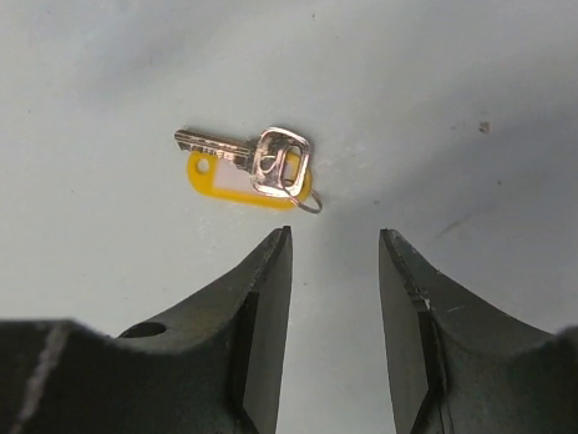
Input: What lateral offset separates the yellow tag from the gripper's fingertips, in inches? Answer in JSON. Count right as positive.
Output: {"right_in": -1.8}
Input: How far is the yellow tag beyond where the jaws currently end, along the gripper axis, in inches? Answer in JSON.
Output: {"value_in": 1.6}
